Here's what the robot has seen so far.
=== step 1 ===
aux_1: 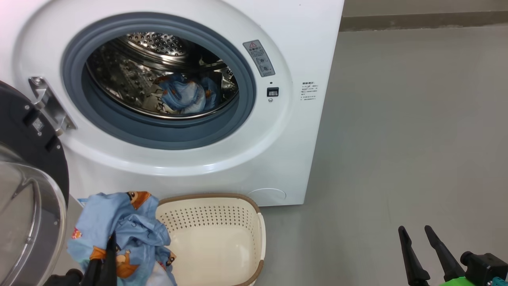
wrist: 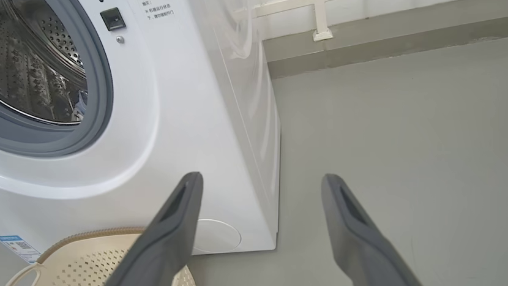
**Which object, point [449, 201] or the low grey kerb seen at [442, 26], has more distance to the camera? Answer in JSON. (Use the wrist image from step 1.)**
{"estimate": "low grey kerb seen at [442, 26]"}

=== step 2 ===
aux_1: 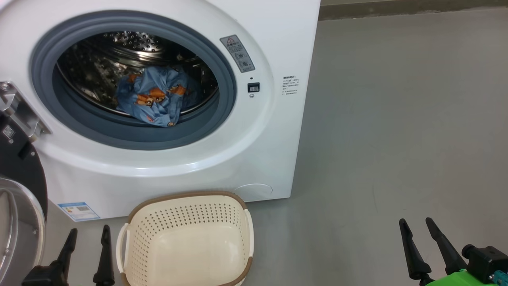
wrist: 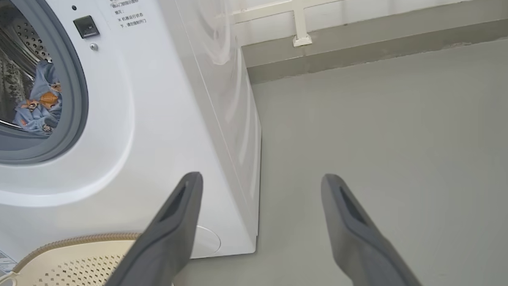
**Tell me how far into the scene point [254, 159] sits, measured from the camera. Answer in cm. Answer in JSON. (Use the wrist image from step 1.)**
{"estimate_cm": 45.9}

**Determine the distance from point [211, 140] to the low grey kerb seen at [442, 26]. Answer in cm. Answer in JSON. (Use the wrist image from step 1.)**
{"estimate_cm": 88.9}

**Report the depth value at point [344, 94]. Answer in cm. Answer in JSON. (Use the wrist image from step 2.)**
{"estimate_cm": 88.9}

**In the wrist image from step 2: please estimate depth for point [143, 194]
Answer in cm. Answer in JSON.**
{"estimate_cm": 45.3}

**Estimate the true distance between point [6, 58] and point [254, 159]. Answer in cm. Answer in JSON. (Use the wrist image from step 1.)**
{"estimate_cm": 54.9}

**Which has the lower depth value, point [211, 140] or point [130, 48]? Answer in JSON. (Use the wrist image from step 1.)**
{"estimate": "point [130, 48]"}

